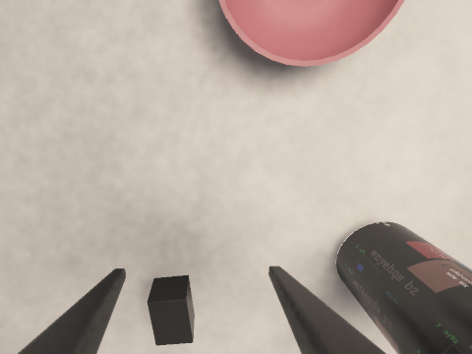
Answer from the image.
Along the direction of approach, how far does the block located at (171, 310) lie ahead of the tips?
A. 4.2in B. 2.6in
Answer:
B. 2.6in
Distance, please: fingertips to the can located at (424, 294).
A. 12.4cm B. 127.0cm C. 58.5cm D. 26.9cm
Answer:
A. 12.4cm
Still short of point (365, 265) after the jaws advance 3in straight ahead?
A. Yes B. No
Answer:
B. No
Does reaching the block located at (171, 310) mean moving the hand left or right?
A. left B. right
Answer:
A. left
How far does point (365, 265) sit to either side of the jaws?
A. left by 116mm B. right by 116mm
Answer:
B. right by 116mm
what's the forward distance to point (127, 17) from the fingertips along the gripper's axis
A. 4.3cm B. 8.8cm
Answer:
B. 8.8cm
